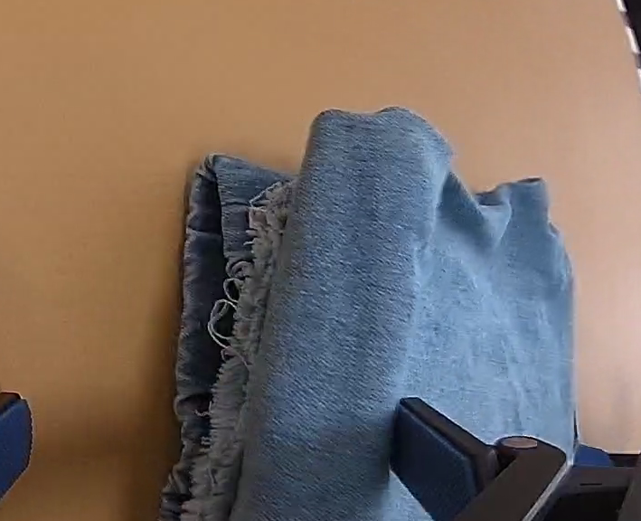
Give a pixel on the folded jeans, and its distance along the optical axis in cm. [385, 338], 14.3 centimetres
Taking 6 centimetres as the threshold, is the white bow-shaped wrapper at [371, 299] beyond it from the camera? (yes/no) no white bow-shaped wrapper visible
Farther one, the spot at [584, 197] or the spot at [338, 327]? spot at [584, 197]
